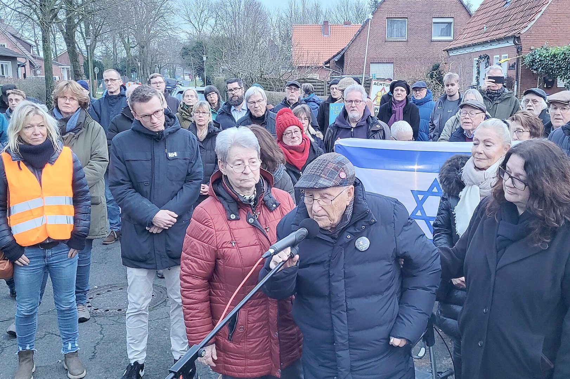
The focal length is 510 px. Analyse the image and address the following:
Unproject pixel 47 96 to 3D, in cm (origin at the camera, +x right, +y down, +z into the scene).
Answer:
(-1072, -422, 2308)

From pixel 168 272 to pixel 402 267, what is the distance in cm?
209

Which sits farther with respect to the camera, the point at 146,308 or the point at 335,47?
the point at 335,47

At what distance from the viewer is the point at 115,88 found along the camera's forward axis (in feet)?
25.6

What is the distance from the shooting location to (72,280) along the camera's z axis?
161 inches

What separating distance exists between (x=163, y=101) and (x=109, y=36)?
40.3 metres

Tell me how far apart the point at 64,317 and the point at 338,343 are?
257cm

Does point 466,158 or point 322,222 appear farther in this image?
point 466,158

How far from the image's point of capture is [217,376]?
4.23 metres

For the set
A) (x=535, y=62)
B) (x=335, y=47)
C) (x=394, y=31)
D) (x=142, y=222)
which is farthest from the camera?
(x=335, y=47)

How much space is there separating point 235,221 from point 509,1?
2506 cm

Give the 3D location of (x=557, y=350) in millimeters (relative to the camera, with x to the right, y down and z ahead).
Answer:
(1271, 752, 2381)

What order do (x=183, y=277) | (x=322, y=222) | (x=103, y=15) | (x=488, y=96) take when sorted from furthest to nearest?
(x=103, y=15) > (x=488, y=96) > (x=183, y=277) > (x=322, y=222)

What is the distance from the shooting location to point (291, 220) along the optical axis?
8.64 feet

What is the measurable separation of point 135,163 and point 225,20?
37.7 metres

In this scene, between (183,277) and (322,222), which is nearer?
(322,222)

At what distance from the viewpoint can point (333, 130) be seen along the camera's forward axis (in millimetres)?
6664

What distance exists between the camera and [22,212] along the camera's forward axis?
381 cm

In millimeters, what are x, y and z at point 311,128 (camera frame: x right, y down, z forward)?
(332, -778, 6473)

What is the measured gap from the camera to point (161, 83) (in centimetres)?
905

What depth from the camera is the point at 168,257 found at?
3945 mm

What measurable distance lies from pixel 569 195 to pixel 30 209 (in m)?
3.55

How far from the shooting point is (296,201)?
5289mm
